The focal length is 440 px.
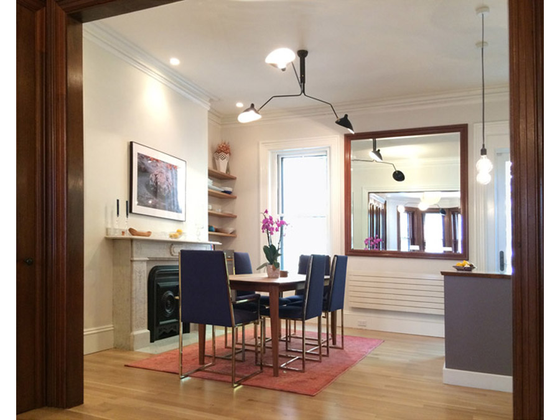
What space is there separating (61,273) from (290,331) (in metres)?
3.13

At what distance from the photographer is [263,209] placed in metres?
6.52

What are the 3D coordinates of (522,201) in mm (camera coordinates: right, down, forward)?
(897, -32, 1621)

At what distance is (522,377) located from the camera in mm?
1594

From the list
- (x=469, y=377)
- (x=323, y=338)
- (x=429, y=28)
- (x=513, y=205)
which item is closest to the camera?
(x=513, y=205)

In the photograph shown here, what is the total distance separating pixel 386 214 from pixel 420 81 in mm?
1715

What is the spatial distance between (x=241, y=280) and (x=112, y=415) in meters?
1.42

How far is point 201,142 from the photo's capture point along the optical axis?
5867mm

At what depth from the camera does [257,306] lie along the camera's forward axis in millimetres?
3910

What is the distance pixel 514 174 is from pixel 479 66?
3.70 m

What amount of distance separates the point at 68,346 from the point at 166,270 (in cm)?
207

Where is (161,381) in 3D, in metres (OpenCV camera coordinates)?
(-0.87, 1.26, 3.22)

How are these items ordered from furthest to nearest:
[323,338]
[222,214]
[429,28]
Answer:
[222,214]
[323,338]
[429,28]

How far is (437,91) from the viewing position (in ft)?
18.2

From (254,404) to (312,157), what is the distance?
427cm

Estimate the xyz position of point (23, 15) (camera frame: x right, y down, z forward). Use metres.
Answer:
(-1.52, -1.15, 2.60)

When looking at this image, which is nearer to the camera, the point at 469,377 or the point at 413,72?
the point at 469,377

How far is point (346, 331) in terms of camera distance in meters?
5.53

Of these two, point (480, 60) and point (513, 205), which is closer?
point (513, 205)

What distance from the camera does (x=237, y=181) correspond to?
22.0ft

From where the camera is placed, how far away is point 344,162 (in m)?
6.07

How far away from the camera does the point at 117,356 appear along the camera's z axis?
3.91 meters

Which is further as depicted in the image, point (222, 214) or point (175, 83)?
point (222, 214)
